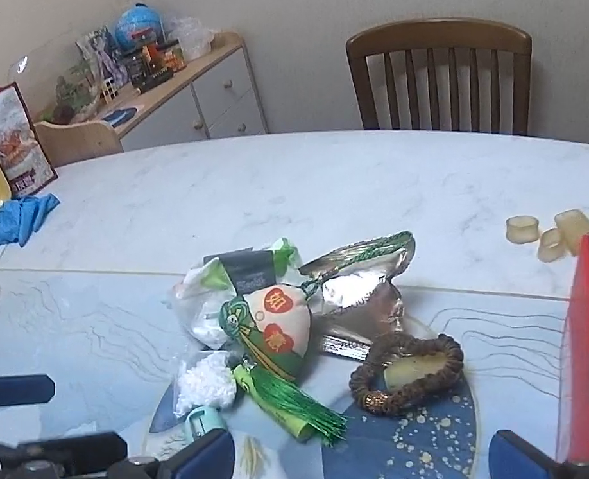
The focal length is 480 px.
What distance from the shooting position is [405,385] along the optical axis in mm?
296

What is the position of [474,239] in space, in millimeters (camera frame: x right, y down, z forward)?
(166, -3, 423)

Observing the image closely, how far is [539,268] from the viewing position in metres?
0.373

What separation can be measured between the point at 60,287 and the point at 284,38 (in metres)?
0.979

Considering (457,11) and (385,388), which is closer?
(385,388)

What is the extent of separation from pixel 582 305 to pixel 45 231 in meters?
0.734

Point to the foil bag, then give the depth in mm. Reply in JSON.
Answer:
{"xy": [366, 289], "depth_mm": 342}

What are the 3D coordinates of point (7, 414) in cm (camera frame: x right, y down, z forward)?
(-29.9, 15.8, 39.8)

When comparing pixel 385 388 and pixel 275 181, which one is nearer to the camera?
pixel 385 388

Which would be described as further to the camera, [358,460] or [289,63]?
[289,63]

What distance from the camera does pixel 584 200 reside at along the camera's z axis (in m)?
0.432

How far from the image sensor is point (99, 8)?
3.916ft

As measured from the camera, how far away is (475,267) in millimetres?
392

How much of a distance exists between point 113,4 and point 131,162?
30.40 inches

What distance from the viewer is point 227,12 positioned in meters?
1.263

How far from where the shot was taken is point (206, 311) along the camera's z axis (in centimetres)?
39.0

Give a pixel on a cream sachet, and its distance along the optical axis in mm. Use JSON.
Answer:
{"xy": [282, 324], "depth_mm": 333}

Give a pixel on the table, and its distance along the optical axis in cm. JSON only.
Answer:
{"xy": [407, 189], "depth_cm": 51.3}

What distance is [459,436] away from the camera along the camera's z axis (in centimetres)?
27.3

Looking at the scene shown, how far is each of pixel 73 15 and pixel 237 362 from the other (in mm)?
1185

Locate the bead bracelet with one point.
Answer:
[407,375]

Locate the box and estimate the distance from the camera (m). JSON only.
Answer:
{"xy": [587, 350], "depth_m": 0.198}
